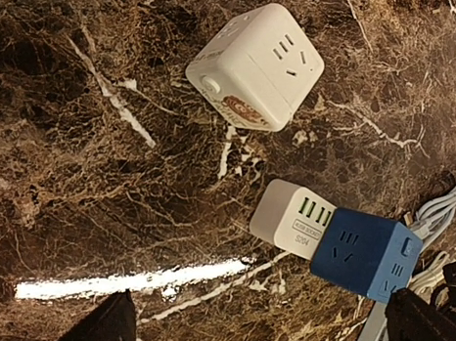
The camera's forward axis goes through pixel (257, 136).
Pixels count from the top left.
in camera coordinates (x right, y down, z forward), what is the position of the white cube socket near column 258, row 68? use mm. -> (1, -36, 178)
so where's the plug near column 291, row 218 relative to the camera? x, y, z please, in mm, axes x right, y down, z forward. -> (24, 59, 237)
